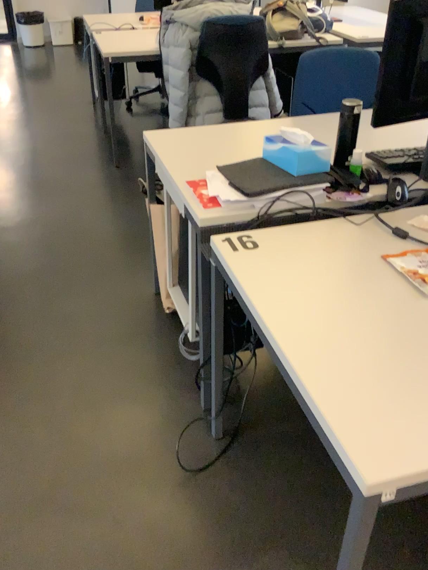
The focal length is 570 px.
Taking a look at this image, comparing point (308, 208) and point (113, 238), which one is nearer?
point (308, 208)

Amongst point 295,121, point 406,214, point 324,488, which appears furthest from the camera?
point 295,121

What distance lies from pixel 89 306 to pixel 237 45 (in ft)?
5.83

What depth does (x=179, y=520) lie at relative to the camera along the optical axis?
1575 mm

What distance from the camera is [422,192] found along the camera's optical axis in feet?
5.49

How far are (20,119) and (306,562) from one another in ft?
14.3

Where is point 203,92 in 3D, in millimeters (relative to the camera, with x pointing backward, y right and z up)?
(-3476, -67, 1179)

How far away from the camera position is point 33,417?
6.25 feet

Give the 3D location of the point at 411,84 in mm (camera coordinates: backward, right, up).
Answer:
(-1642, 570, 577)

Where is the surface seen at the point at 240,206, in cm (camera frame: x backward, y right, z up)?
(-155, 7, 22)

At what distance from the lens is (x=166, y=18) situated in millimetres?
3291

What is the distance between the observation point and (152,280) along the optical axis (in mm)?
2634

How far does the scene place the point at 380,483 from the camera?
2.70ft

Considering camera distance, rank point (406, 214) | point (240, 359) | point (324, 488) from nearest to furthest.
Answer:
point (406, 214)
point (324, 488)
point (240, 359)

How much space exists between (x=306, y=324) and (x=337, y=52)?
172 centimetres

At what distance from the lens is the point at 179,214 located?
1.71m

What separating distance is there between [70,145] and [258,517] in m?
3.38

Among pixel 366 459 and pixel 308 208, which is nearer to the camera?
pixel 366 459

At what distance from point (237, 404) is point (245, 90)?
207 centimetres

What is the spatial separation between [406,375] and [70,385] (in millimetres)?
1362

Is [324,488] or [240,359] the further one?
[240,359]

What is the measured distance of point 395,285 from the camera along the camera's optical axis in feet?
4.12

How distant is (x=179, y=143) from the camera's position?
6.77 ft
